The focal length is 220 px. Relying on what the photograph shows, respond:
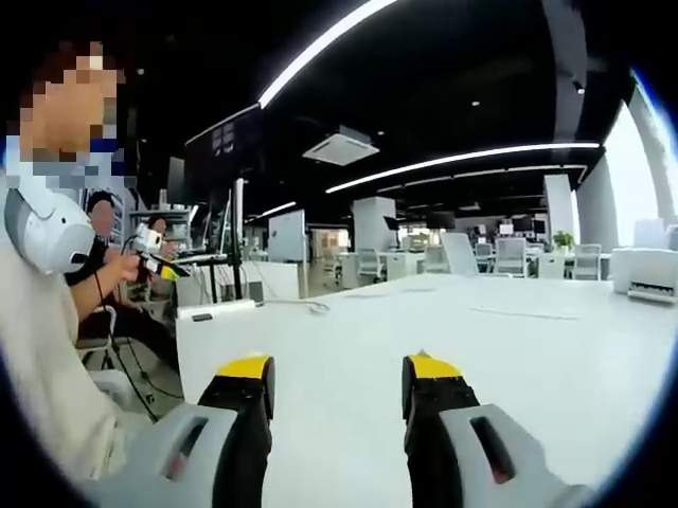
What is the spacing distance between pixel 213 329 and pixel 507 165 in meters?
5.592

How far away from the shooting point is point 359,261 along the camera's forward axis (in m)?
4.287

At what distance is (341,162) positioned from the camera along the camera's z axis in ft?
12.428

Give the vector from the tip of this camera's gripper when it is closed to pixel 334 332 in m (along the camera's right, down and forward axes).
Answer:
(-0.019, 0.085, 0.273)

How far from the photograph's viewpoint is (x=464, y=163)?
13.039ft

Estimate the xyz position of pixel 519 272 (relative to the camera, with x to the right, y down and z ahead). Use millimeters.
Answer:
(2337, 192, 2179)

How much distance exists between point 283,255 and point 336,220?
8.193 ft

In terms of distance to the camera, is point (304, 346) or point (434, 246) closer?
point (304, 346)

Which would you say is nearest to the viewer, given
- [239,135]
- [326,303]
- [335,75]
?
[326,303]

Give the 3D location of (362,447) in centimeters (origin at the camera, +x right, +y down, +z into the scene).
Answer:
(1.9, 15.2, 13.0)

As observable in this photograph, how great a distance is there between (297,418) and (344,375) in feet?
0.314

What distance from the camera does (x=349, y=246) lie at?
525.0cm

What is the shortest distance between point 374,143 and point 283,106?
1698 millimetres

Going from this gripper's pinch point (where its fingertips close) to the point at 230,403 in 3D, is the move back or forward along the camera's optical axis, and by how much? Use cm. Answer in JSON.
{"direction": "back", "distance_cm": 6.6}

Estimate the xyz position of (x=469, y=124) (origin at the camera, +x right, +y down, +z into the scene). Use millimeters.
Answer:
(1999, -2035, 2514)

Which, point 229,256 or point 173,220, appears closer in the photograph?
point 229,256

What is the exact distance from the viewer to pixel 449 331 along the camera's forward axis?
0.363 m

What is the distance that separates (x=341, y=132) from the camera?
9.255 feet

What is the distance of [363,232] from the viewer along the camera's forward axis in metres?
5.069

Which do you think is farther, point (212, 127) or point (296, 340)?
point (212, 127)

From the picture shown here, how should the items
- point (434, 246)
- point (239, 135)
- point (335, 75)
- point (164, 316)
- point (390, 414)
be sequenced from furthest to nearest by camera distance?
1. point (434, 246)
2. point (164, 316)
3. point (335, 75)
4. point (239, 135)
5. point (390, 414)

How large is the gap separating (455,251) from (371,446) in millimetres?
1501

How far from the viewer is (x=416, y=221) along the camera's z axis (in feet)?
17.205

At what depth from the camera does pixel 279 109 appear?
2.417 metres

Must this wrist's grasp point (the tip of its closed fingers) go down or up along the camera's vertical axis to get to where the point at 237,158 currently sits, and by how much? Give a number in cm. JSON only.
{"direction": "up", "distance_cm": 52.6}

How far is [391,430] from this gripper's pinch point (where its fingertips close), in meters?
0.103
